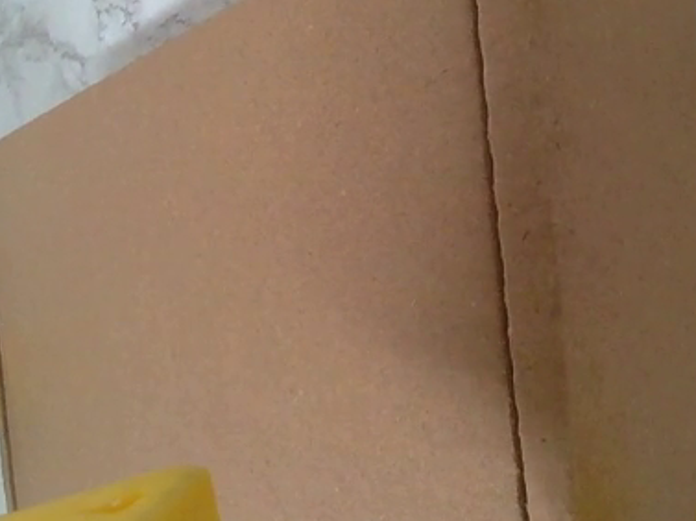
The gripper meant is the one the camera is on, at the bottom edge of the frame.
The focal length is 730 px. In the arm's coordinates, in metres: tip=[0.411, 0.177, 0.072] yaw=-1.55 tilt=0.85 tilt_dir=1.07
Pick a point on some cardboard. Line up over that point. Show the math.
Cardboard: at (370, 254)
Where the gripper would land: (516, 480)
Gap right in the image: about -0.029 m
Gap up in the image: about 0.031 m
Image right, in the arm's axes = (cos(yaw), sin(yaw)) = (cos(-1.55), sin(-1.55)) = (0.021, -1.000)
Image up, in the arm's axes = (-sin(yaw), cos(yaw)) = (1.000, 0.021)
Move = gap right * image right + gap up * image up = -0.029 * (0.021, -1.000) + 0.031 * (1.000, 0.021) = (0.030, 0.030) m
Goal = tip + move = (0.411, 0.177) + (0.030, 0.030) = (0.441, 0.207) m
Length of the move = sqrt(0.030^2 + 0.030^2) = 0.042 m
Lined up already (within 0.02 m)? 0.042 >= 0.02, so no
